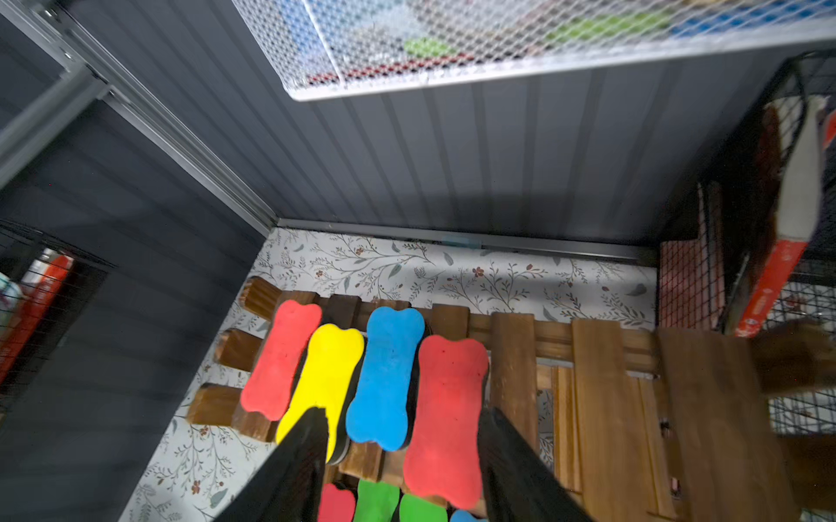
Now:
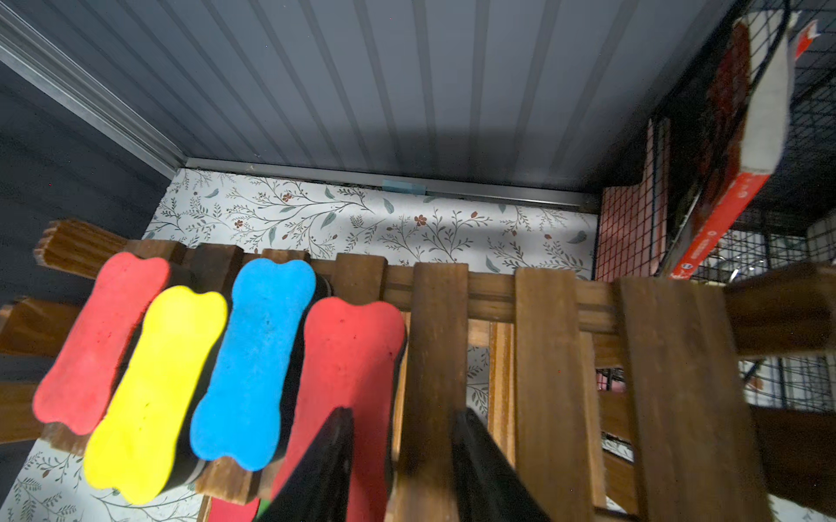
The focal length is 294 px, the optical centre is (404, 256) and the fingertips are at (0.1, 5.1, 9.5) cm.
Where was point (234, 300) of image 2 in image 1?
[368, 335]
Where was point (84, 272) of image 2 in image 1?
[259, 312]
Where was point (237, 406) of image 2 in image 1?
[377, 407]
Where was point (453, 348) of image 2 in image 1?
[525, 377]
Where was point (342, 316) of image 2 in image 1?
[443, 348]
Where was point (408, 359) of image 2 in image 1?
[491, 382]
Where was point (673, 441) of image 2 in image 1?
[710, 457]
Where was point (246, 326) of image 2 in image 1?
[378, 353]
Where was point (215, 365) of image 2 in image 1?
[359, 378]
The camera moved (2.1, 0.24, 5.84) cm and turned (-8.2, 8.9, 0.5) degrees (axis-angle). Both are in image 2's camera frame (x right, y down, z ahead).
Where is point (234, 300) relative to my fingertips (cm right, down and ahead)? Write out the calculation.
Match in image 1: (368, 335)
Lens distortion: small
With the camera's turn undone = (368, 335) rotated by (8.2, -8.9, -0.5) degrees = (323, 293)
Parallax in x = 323 − 234 = 89 px
Pixels from centre = 323 − 404 = -81 px
Depth = (focal length × move right − pixels from centre × move ahead) / parallax = (294 × 2.1 − (-81) × 5.84) / 89 = (617.4 − (-473.04)) / 89 = 1090.44 / 89 = 12.3 cm
Right of the camera = (x − centre x) × depth / focal length = (234 − 404) × 12.3 / 294 = -7.1 cm
Down from the camera = (y − centre y) × depth / focal length = (300 − 256) × 12.3 / 294 = 1.8 cm
From the fingertips = (right, down, depth) − fingertips = (-7.1, 1.8, 12.3) − (0.1, 5.1, 9.5) = (-7.2, -3.3, 2.8) cm
Between the fingers? no
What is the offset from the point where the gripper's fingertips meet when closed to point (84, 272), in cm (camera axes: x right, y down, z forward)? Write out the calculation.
Match in image 1: (259, 312)
Lens distortion: small
With the camera's turn undone = (259, 312) rotated by (8.2, -8.9, -0.5) degrees = (201, 274)
Parallax in x = 201 − 84 = 117 px
Pixels from centre = 201 − 404 = -203 px
Depth = (focal length × move right − pixels from centre × move ahead) / parallax = (294 × 2.1 − (-203) × 5.84) / 117 = (617.4 − (-1185.52)) / 117 = 1802.92 / 117 = 15.4 cm
Right of the camera = (x − centre x) × depth / focal length = (84 − 404) × 15.4 / 294 = -16.8 cm
Down from the camera = (y − centre y) × depth / focal length = (272 − 256) × 15.4 / 294 = 0.8 cm
From the fingertips = (right, down, depth) − fingertips = (-16.8, 0.8, 15.4) − (0.1, 5.1, 9.5) = (-16.9, -4.3, 5.9) cm
Between the fingers? no
